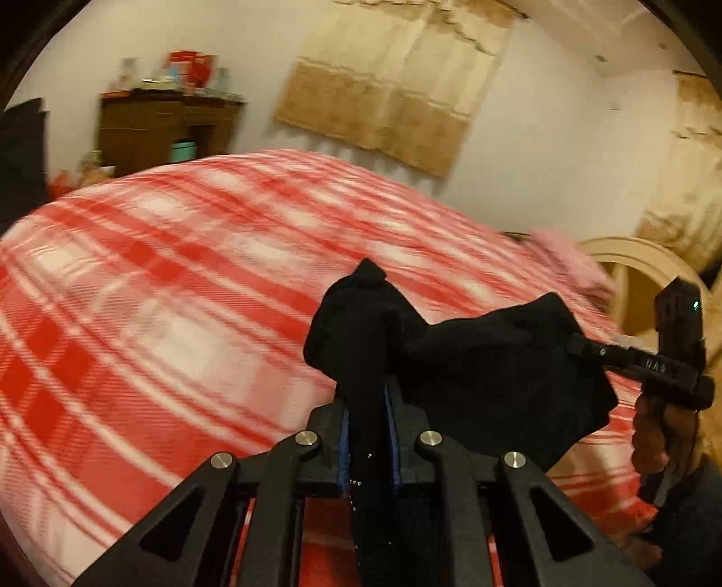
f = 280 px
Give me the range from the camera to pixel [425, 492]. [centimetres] approximately 6.5 cm
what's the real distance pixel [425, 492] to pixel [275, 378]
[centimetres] approximately 13.8 cm
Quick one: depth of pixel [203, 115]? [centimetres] approximately 135.4 cm
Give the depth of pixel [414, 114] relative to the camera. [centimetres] approximately 174.8 cm
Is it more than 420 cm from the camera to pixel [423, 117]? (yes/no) no
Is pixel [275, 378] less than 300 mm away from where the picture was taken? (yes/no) yes
